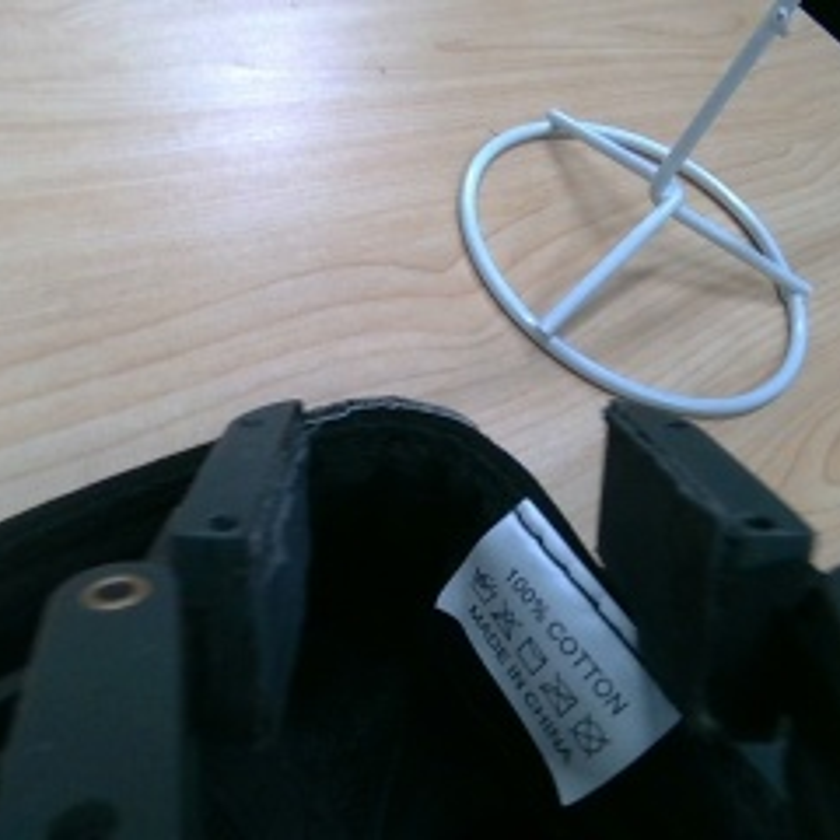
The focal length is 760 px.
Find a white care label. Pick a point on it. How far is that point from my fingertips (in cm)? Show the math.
Where the fingertips would meet: at (439, 470), depth ≈ 11.4 cm
White care label: at (554, 649), depth ≈ 9.5 cm
Forward = object depth - fingertip depth = 9.5 - 11.4 = -1.9 cm
Right of the fingertips ≈ 1.3 cm
Down from the fingertips ≈ 2.1 cm
Total distance = sqrt(forward^2 + right^2 + down^2) = sqrt((-1.9)^2 + 1.3^2 + 2.1^2) = 3.1 cm
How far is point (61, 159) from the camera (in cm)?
22.4
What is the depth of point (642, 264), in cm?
27.4
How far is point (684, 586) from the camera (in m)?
0.080
